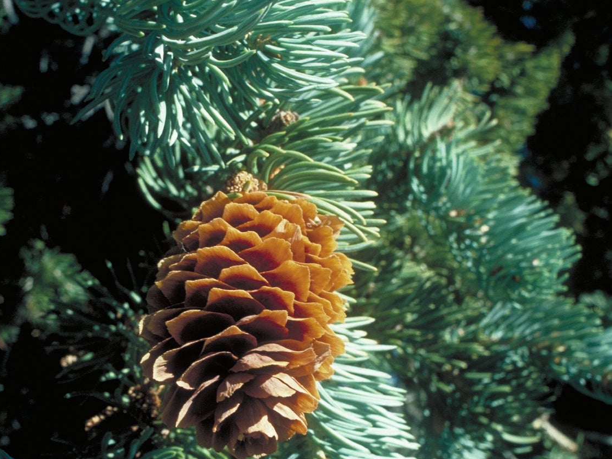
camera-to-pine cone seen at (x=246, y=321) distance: 0.191 metres
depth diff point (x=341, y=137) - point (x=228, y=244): 0.038 metres
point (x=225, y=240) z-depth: 0.196 metres
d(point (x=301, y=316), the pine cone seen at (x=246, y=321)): 0.013 metres
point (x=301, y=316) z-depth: 0.196 metres
